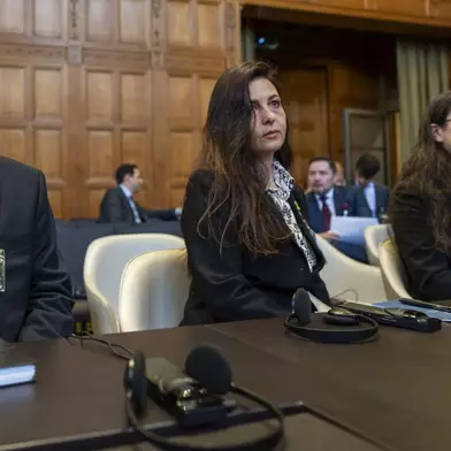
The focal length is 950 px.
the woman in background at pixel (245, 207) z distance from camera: 1.870 metres
